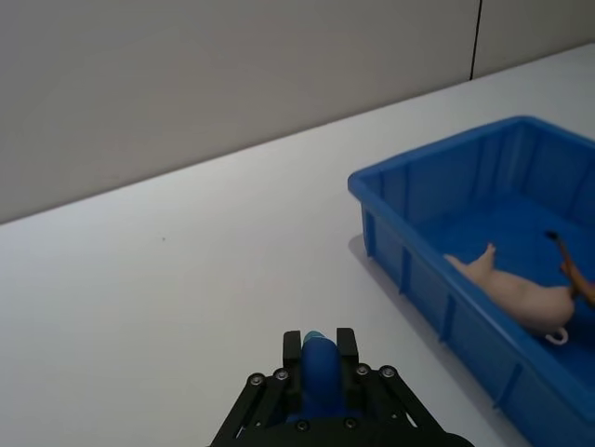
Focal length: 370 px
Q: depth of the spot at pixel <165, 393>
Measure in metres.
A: 0.224 metres
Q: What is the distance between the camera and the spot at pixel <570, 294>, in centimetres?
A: 21.3 centimetres
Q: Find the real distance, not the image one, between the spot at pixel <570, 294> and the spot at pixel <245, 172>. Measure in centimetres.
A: 31.6 centimetres
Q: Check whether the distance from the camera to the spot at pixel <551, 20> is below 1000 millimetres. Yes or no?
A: yes
